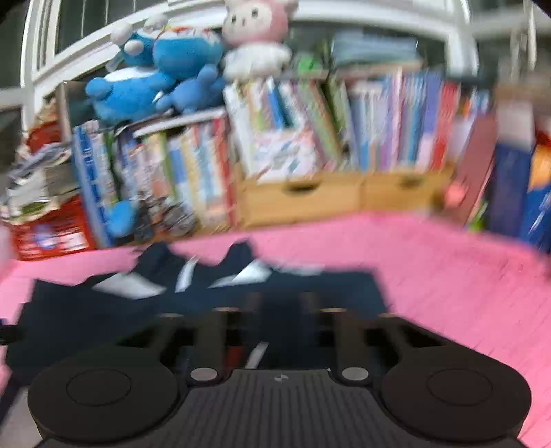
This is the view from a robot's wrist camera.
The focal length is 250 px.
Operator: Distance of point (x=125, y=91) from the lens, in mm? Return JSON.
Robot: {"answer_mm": 385}
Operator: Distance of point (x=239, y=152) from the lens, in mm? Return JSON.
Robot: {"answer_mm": 481}
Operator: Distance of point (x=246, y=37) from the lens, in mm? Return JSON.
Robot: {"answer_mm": 421}
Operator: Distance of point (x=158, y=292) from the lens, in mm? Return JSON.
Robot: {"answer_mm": 280}
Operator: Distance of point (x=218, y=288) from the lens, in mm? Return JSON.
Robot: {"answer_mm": 274}
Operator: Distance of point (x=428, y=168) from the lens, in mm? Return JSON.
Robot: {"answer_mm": 501}
